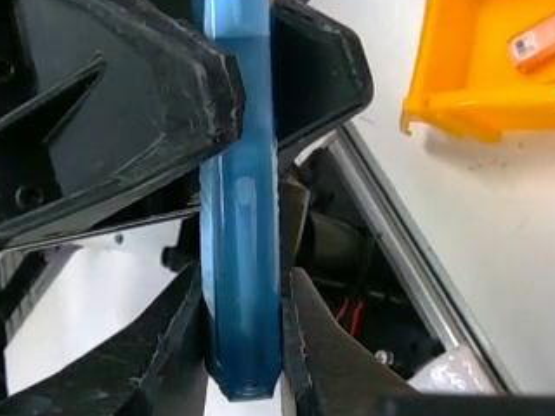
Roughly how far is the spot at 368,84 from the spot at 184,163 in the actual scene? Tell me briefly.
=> The real-world distance between the spot at 368,84 and the spot at 184,163 is approximately 32 mm.
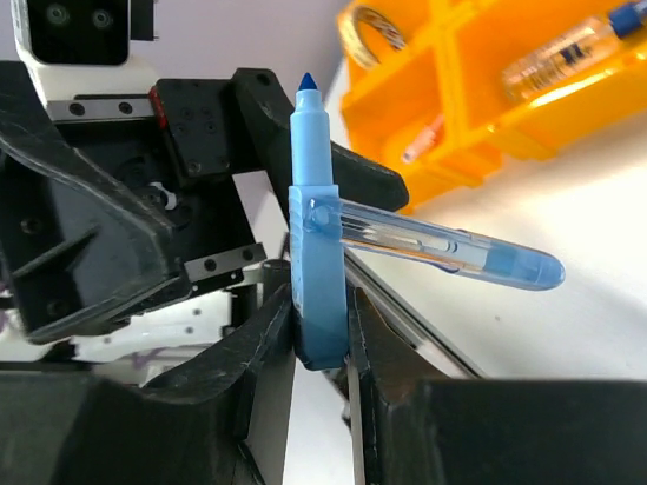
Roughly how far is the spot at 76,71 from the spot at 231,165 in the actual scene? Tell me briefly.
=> The real-world distance between the spot at 76,71 and the spot at 231,165 is approximately 75 mm.
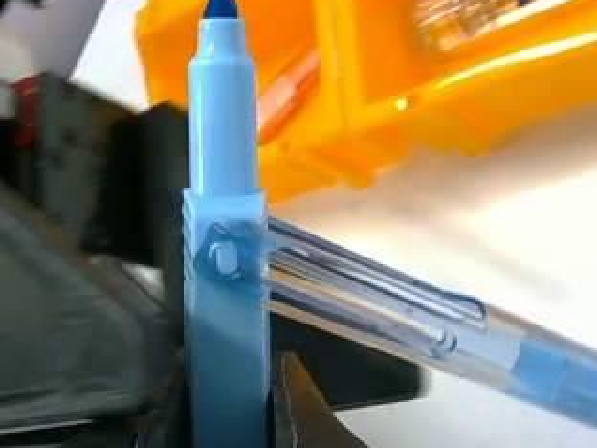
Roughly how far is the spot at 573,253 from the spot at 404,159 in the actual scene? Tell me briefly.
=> The real-world distance between the spot at 573,253 and the spot at 404,159 is approximately 108 mm.
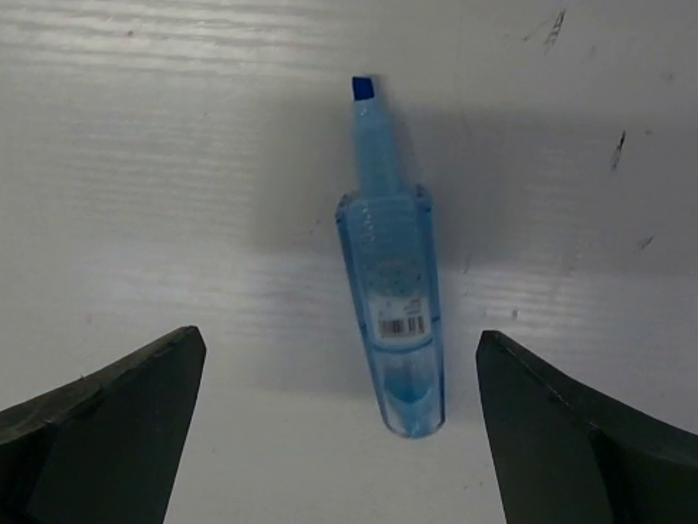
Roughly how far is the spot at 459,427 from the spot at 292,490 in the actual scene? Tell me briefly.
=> The real-world distance between the spot at 459,427 and the spot at 292,490 is approximately 69 mm.
